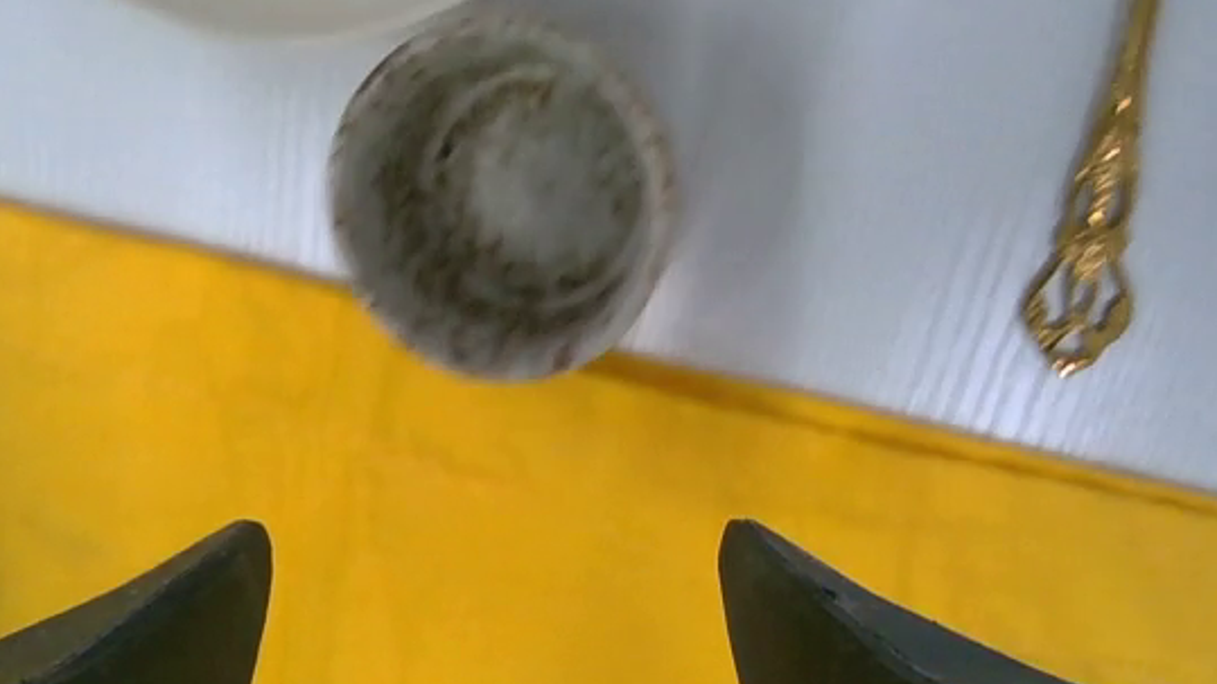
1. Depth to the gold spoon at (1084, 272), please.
Around 18.1 centimeters
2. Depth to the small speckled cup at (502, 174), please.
Around 20.9 centimeters
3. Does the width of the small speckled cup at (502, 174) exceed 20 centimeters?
No
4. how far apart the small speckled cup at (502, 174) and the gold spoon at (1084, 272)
Around 12.7 centimeters
